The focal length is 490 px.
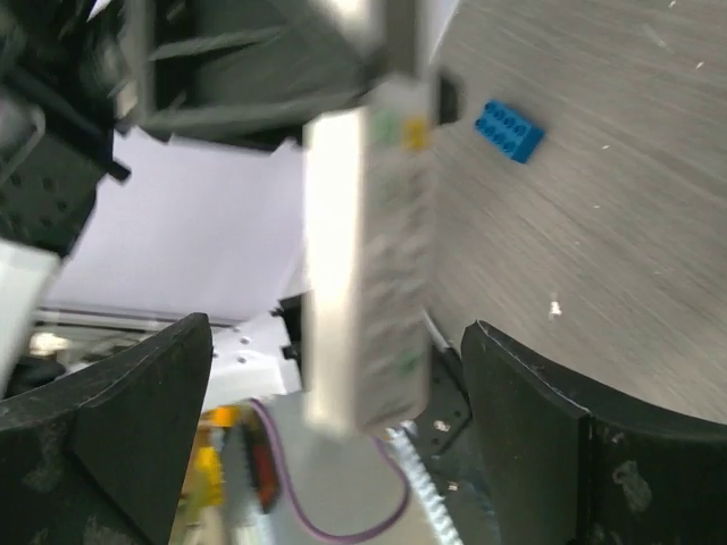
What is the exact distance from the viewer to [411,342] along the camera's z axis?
0.15 m

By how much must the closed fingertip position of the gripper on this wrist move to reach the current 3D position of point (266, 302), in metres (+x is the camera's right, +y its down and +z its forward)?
(-0.154, 0.033, 0.664)

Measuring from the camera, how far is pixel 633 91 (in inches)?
14.12

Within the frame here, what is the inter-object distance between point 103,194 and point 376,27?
57.7 cm

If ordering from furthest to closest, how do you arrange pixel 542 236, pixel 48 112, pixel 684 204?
pixel 542 236, pixel 684 204, pixel 48 112

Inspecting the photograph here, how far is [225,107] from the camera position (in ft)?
0.50

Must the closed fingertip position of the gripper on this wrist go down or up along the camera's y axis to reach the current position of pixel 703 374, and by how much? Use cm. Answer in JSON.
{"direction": "down", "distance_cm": 4.3}

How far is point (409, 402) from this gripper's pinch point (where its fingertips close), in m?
0.03

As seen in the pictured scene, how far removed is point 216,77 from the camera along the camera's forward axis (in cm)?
15.8

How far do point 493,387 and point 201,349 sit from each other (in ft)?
0.27

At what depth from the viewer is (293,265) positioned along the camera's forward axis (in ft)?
2.58

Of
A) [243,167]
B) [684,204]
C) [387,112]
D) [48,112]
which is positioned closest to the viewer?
[387,112]

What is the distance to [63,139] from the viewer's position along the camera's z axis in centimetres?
23.4

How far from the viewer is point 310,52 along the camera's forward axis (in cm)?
13.6

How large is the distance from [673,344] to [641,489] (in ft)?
0.98

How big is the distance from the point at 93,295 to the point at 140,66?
24.14 inches

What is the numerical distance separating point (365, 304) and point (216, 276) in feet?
2.11

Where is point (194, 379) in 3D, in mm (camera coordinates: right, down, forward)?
(-46, 29, 133)

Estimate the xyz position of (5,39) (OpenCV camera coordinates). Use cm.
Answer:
(-15.9, -10.4, 21.0)

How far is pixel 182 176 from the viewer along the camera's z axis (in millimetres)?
627

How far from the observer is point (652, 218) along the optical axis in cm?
33.5

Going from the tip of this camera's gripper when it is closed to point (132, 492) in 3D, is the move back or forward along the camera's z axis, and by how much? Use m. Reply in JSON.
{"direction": "back", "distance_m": 0.056}

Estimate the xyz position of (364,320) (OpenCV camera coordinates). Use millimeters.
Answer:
(0, 14, 140)

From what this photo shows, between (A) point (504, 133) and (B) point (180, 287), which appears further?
(B) point (180, 287)

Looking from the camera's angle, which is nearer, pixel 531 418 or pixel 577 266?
pixel 531 418

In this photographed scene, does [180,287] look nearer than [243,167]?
No

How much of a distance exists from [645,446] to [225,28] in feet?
0.52
